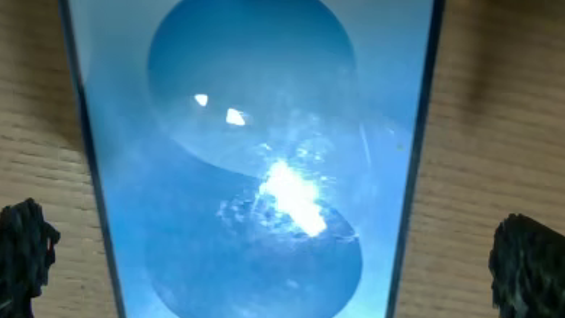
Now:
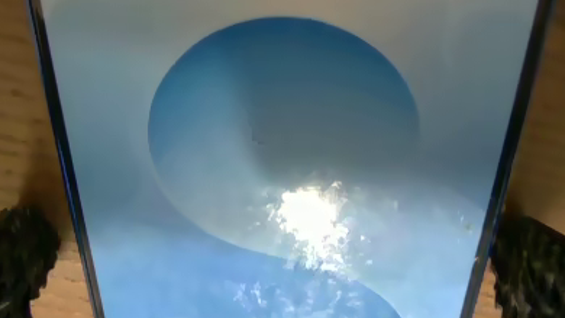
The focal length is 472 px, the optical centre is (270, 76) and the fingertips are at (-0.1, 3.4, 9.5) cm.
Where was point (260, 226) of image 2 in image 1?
[236, 150]
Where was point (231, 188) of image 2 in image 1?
[212, 117]
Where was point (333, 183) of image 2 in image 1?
[293, 112]
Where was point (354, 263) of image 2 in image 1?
[312, 180]
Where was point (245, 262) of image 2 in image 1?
[225, 181]
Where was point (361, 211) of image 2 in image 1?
[316, 135]
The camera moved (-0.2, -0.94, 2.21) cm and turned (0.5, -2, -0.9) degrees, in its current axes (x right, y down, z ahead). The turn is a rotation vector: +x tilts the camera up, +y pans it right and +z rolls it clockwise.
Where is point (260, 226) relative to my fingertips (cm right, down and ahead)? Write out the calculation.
Same point in image 1: (236, 150)
Lens distortion: small
Corrected for the turn = (236, 150) rotated by (-0.5, 2, 0.9) degrees = (251, 154)
Disparity in y = 154 - 226 = -72 px
Pixels from centre = 154 - 76 = 78 px
Depth = (focal length * move down - pixels from centre * move ahead) / disparity = (472 * (-0.94) - 78 * 2.21) / (-72) = (-443.68 - 172.38) / (-72) = -616.06 / (-72) = 8.6 cm
Right of the camera = (x - centre x) * depth / focal length = (260 - 270) * 8.6 / 472 = -0.2 cm
Down from the camera = (y - centre y) * depth / focal length = (226 - 76) * 8.6 / 472 = 2.7 cm
From the fingertips = (right, down, depth) - fingertips = (-0.2, 2.7, 8.6) - (-0.1, 3.4, 9.5) = (-0.1, -0.7, -0.9) cm
Between the fingers? maybe
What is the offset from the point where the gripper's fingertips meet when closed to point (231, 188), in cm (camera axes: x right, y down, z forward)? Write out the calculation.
Same point in image 1: (212, 117)
Lens distortion: small
Corrected for the turn = (212, 117) rotated by (-0.5, 2, 0.9) degrees = (228, 120)
Disparity in y = 120 - 188 = -68 px
Pixels from centre = 120 - 76 = 44 px
Depth = (focal length * move down - pixels from centre * move ahead) / disparity = (472 * (-0.94) - 44 * 2.21) / (-68) = (-443.68 - 97.24) / (-68) = -540.92 / (-68) = 8.0 cm
Right of the camera = (x - centre x) * depth / focal length = (231 - 270) * 8.0 / 472 = -0.7 cm
Down from the camera = (y - centre y) * depth / focal length = (188 - 76) * 8.0 / 472 = 1.9 cm
From the fingertips = (right, down, depth) - fingertips = (-0.7, 1.9, 8.0) - (-0.1, 3.4, 9.5) = (-0.6, -1.5, -1.5) cm
Between the fingers? no
